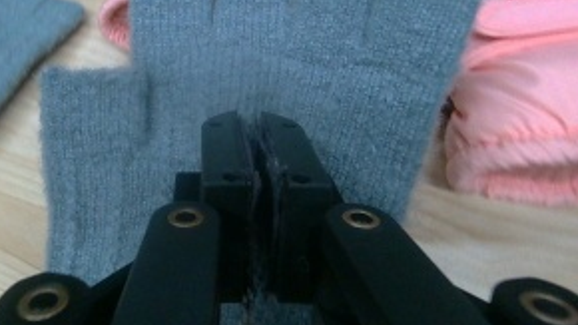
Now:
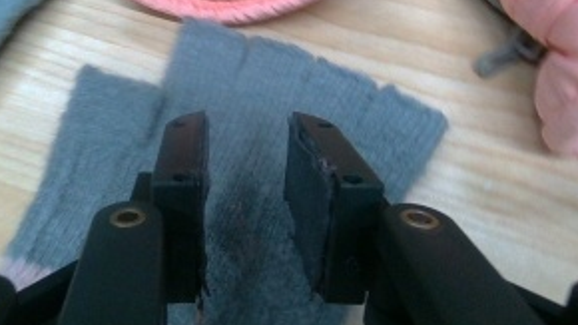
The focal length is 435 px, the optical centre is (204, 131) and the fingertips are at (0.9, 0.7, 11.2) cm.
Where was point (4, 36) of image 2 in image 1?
[22, 78]
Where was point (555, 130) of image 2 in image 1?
[451, 172]
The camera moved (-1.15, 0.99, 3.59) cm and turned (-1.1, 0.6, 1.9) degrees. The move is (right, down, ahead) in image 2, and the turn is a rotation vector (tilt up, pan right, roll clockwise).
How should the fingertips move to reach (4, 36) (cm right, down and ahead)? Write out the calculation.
In image 1: (22, 78)
Lens distortion: small
With the camera's turn undone = (22, 78) rotated by (1.1, -0.6, -1.9) degrees = (14, 75)
Disparity in y = 75 - 36 = 39 px
Pixels from centre = 75 - 131 = -56 px
Depth = (focal length × move down - pixels from centre × move ahead) / disparity = (435 × 0.99 - (-56) × 3.59) / 39 = (430.65 - (-201.04)) / 39 = 631.69 / 39 = 16.2 cm
Right of the camera = (x - centre x) × depth / focal length = (4 - 204) × 16.2 / 435 = -7.4 cm
Down from the camera = (y - centre y) × depth / focal length = (36 - 131) × 16.2 / 435 = -3.5 cm
From the fingertips = (right, down, depth) - fingertips = (-7.4, -3.5, 16.2) - (0.9, 0.7, 11.2) = (-8.3, -4.2, 5.0) cm
Is that point where the fingertips would close? no
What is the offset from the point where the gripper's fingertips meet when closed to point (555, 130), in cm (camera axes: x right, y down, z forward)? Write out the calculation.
In image 1: (451, 172)
Lens distortion: small
With the camera's turn undone = (451, 172) rotated by (1.1, -0.6, -1.9) degrees = (446, 155)
Disparity in x = 446 - 555 = -109 px
Pixels from centre = 446 - 204 = 242 px
Depth = (focal length × move right - pixels from centre × move ahead) / disparity = (435 × (-1.15) - 242 × 3.59) / (-109) = (-500.25 - 868.78) / (-109) = -1369.03 / (-109) = 12.6 cm
Right of the camera = (x - centre x) × depth / focal length = (555 - 204) × 12.6 / 435 = 10.2 cm
Down from the camera = (y - centre y) × depth / focal length = (130 - 131) × 12.6 / 435 = 0.0 cm
From the fingertips = (right, down, depth) - fingertips = (10.2, 0.0, 12.6) - (0.9, 0.7, 11.2) = (9.3, -0.7, 1.4) cm
Is that point where the fingertips would close? no
